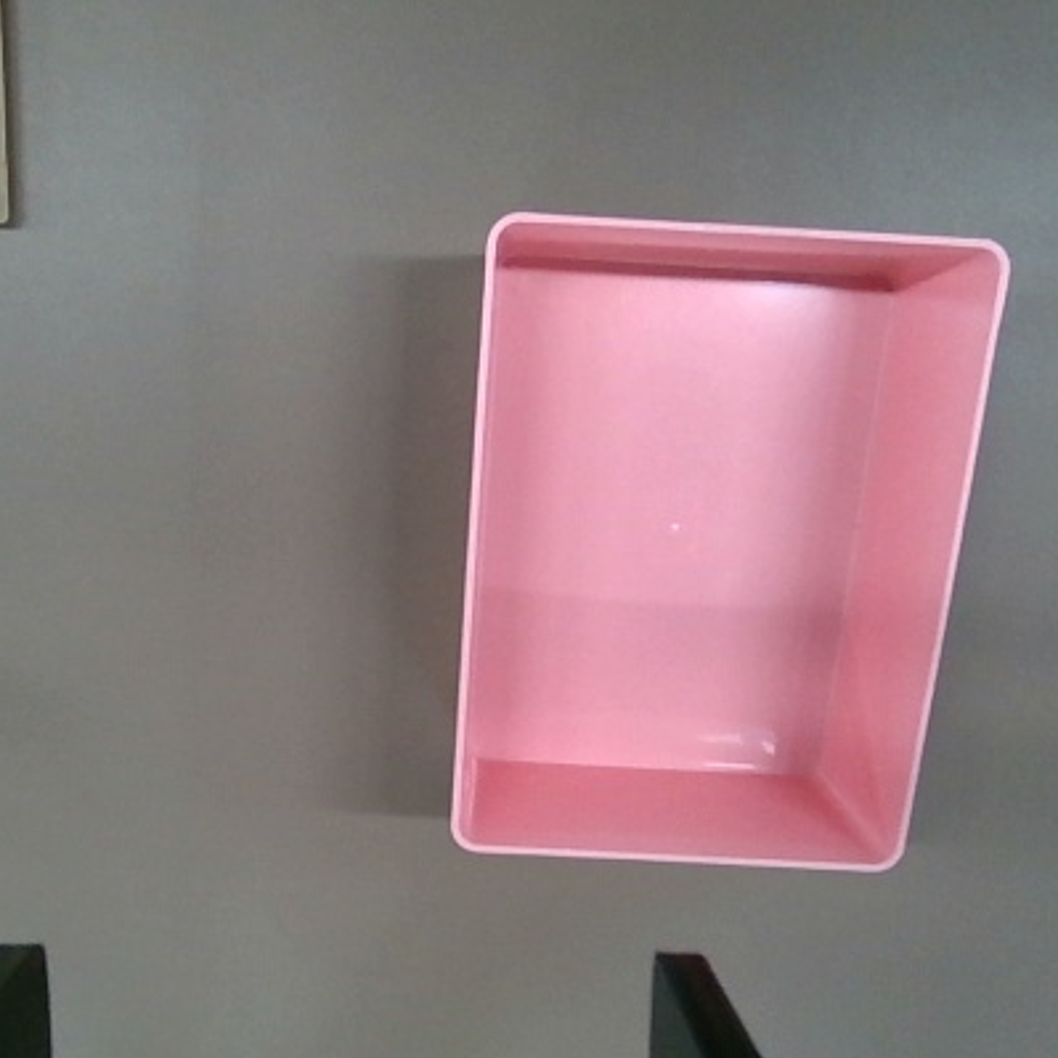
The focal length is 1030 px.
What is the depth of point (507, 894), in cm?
66.1
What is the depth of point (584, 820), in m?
0.57
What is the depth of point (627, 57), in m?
0.54
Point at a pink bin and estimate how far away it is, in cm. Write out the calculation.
Location: (730, 420)
Edges: (470, 529), (957, 560)
Apparent size = √((957 - 470)² + (560 - 529)²) = 488 px
Real size ≈ 25.6 cm
Distance = focal length × real size / apparent size = 1030 × 25.6 / 488 = 54.0 cm
